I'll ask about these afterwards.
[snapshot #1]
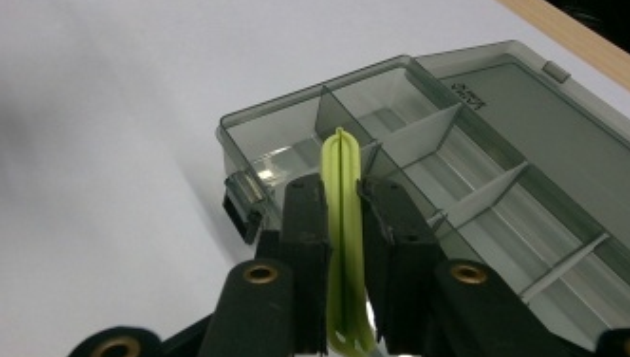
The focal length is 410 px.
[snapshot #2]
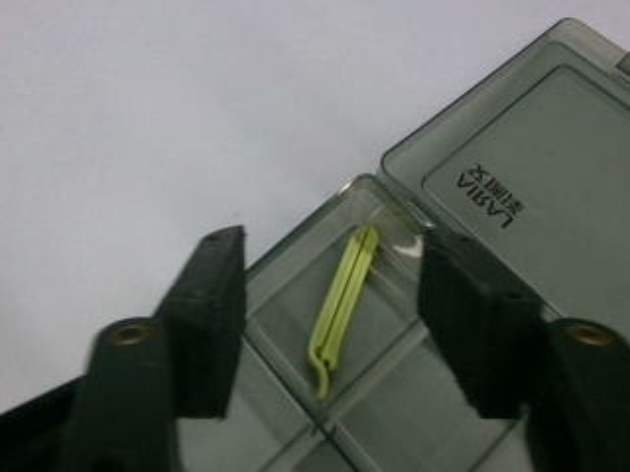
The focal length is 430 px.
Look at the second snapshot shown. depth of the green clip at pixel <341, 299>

6.5 inches

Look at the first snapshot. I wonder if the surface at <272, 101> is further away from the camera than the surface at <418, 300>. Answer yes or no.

Yes

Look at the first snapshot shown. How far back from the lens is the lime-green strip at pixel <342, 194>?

3.6 inches

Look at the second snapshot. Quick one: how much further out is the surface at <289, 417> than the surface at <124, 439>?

4.2 inches

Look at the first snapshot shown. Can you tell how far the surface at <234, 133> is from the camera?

8.4 inches

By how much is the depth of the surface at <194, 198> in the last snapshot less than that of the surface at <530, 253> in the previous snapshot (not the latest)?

1.7 inches

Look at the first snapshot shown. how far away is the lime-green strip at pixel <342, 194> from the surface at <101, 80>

9.4 inches

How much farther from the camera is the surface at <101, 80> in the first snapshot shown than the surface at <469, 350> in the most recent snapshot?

7.4 inches

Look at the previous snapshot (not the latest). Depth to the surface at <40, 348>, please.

6.7 inches

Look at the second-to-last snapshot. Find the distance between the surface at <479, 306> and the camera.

2.4 inches

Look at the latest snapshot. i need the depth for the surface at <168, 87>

8.0 inches

